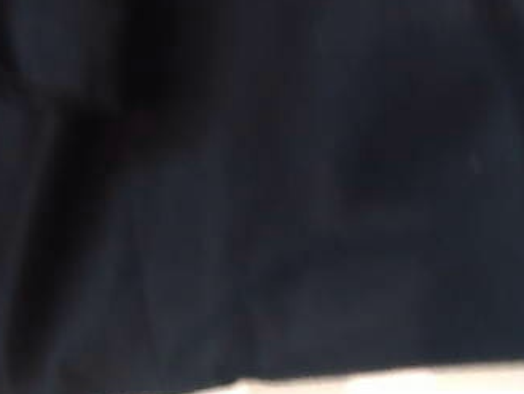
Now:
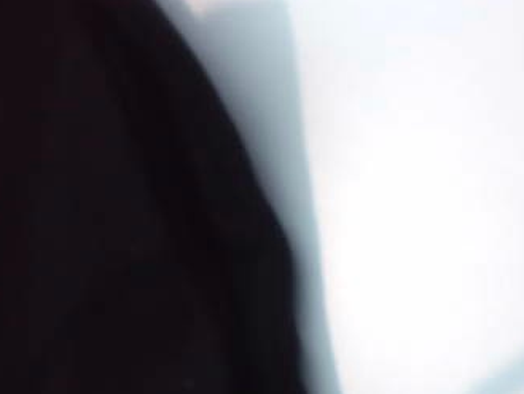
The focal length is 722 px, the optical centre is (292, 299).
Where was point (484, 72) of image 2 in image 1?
out of view
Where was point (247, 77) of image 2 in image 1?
out of view
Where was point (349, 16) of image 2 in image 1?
out of view
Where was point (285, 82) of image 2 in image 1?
out of view
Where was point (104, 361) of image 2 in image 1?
[379, 163]
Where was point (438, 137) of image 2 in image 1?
out of view
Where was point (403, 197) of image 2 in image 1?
out of view
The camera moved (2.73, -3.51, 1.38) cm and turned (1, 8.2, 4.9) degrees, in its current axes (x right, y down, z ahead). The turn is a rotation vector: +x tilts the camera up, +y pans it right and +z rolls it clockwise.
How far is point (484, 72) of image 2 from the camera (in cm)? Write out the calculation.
In image 1: out of view, so can't triangulate
Depth ≈ 9.1 cm
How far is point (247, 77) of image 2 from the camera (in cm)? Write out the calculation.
In image 1: out of view, so can't triangulate
Depth ≈ 11.0 cm
